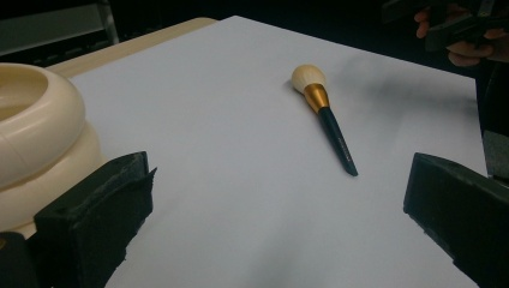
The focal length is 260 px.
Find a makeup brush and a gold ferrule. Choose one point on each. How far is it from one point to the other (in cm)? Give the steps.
Makeup brush: at (307, 77), depth ≈ 34.5 cm
Gold ferrule: at (315, 93), depth ≈ 32.9 cm
Gap in the image plane ≈ 2.5 cm
Depth gap = 34.5 - 32.9 = 1.6 cm
Total distance = √(gap in the image plane² + depth gap²) = √(2.5² + 1.6²) = 3.0 cm
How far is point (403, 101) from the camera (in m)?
0.378
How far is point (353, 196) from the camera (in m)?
0.238
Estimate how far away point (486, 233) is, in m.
0.063
